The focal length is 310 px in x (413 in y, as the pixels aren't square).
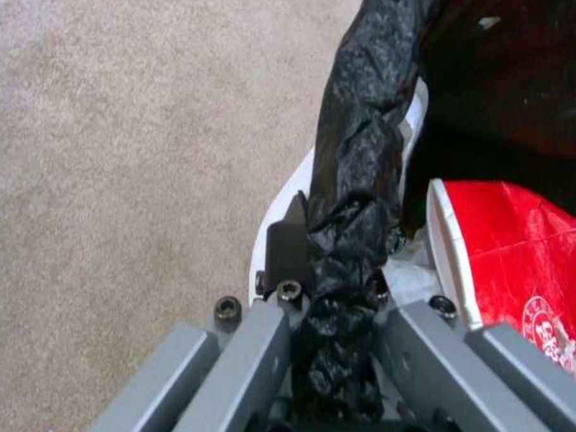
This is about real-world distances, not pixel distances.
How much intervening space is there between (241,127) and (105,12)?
1.003ft

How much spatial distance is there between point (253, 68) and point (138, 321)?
47.2 centimetres

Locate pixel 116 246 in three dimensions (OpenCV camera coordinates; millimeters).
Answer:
(-227, 31, 406)

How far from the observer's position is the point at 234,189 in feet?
1.752

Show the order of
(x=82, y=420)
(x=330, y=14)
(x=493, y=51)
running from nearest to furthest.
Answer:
(x=493, y=51) < (x=82, y=420) < (x=330, y=14)

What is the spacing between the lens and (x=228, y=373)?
7.2cm

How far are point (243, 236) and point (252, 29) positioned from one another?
43.3 centimetres

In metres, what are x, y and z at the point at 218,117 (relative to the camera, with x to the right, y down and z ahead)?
(-0.132, -0.139, 0.586)

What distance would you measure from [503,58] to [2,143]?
55.3cm

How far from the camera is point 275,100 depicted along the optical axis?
2.227 ft

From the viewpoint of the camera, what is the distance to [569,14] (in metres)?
0.148

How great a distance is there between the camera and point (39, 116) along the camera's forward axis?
0.443 m

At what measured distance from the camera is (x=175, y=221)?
1.499 feet

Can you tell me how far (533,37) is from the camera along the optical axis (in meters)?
0.159

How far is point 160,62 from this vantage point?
0.579m

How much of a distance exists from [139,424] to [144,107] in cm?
53.2

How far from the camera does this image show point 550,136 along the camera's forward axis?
184 millimetres

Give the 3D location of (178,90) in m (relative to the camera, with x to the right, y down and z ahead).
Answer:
(-0.201, -0.174, 0.569)

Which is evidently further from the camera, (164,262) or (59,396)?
(164,262)

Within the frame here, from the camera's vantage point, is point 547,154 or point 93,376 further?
point 93,376

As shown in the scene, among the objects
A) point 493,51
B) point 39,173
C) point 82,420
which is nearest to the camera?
point 493,51

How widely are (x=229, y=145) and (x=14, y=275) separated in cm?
33.6

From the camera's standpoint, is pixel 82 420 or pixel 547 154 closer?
pixel 547 154
